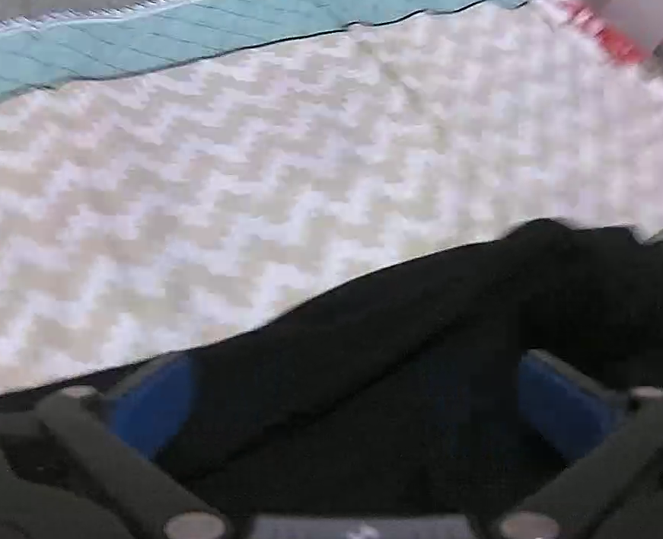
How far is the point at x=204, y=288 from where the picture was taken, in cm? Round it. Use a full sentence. Seen from the camera, the point at x=204, y=288 lies at a depth of 26 cm.
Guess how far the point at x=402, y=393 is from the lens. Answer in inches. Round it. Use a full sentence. Seen from the camera, the point at x=402, y=393 lies at a depth of 9 in.
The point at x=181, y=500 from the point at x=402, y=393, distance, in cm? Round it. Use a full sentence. The distance of the point at x=181, y=500 from the point at x=402, y=393 is about 16 cm.
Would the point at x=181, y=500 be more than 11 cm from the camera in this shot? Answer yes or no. No.
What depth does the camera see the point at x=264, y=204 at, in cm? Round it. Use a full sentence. From the lens, the point at x=264, y=204 is about 30 cm away.
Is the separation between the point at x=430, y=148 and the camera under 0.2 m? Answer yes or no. No.
